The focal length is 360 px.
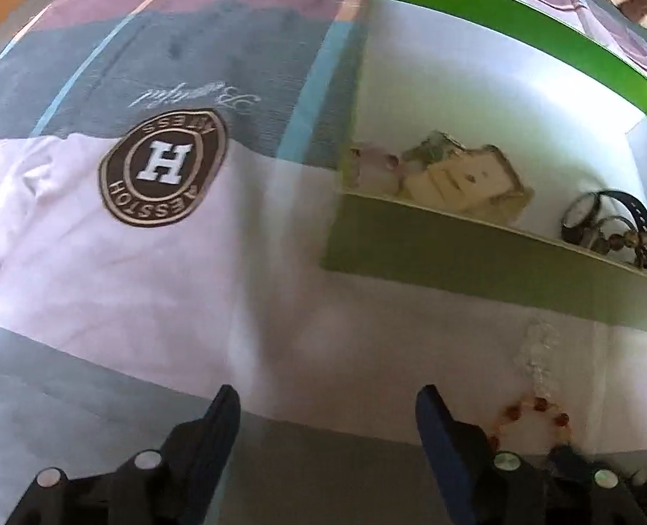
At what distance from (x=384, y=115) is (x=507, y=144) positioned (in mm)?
87

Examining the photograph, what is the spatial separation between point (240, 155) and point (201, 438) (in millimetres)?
151

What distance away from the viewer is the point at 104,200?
0.174 meters

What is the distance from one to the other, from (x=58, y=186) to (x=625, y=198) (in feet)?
1.185

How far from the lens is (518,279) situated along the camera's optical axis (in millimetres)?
142

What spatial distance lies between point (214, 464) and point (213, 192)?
13.6cm

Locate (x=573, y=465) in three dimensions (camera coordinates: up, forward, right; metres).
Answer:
(-0.109, 0.140, 0.141)

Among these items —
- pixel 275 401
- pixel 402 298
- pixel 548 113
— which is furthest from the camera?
pixel 548 113

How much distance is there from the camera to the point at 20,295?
0.151 metres

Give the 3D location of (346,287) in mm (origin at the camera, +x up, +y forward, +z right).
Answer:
(-12, 169, 11)

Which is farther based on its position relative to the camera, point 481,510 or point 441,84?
point 441,84

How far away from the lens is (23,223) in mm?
165

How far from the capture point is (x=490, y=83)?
0.236 metres

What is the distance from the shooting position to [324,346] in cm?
15.8

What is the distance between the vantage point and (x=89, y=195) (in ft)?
0.572

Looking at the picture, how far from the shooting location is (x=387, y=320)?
0.165 meters

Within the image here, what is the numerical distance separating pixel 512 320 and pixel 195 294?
16.1 centimetres

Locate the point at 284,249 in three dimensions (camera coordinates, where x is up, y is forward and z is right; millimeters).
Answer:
(6, 172, -19)

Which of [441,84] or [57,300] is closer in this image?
[57,300]

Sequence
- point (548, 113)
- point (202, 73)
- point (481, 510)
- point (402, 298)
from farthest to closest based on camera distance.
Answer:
point (548, 113), point (202, 73), point (402, 298), point (481, 510)

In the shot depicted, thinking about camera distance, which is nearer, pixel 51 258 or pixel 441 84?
pixel 51 258

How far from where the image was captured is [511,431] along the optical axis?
0.492ft

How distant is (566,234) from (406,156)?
11.1 cm
